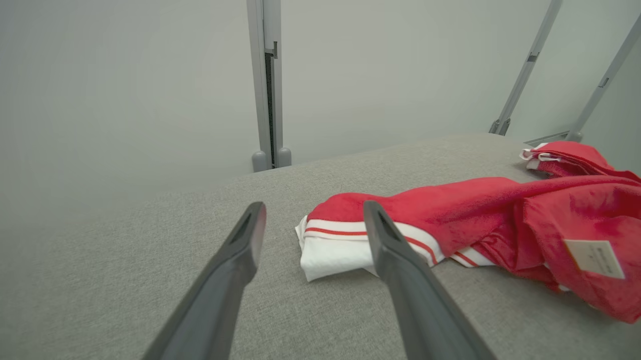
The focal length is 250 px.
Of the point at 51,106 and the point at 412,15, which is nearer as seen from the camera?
the point at 51,106

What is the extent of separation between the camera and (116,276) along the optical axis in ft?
0.68

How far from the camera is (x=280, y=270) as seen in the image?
0.22 metres

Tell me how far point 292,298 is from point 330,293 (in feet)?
0.10

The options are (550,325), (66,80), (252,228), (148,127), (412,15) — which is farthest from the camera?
(412,15)

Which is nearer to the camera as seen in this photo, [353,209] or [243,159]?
[353,209]

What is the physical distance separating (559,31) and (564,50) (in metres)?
0.12

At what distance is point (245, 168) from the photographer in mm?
691

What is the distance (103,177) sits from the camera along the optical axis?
21.48 inches

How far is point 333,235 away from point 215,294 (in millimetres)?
149

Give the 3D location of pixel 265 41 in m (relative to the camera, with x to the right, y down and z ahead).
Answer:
(-0.123, -0.336, 0.541)

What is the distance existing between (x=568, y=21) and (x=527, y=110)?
352 millimetres

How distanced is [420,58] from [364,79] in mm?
199

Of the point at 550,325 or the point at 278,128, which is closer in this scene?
the point at 550,325

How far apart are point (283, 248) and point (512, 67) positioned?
3.791ft

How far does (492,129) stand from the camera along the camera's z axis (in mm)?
1071

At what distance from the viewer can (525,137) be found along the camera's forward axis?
1.20 meters

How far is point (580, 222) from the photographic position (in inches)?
7.61

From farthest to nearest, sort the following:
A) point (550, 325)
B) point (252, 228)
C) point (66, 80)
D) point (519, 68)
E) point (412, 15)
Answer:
point (519, 68), point (412, 15), point (66, 80), point (550, 325), point (252, 228)

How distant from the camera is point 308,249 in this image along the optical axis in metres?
0.21

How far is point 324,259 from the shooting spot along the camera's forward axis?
7.72 inches

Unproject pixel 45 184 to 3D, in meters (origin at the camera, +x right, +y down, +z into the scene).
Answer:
(-0.593, -0.017, 0.499)

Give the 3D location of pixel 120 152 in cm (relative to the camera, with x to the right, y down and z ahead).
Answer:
(-44.5, -8.7, 53.3)
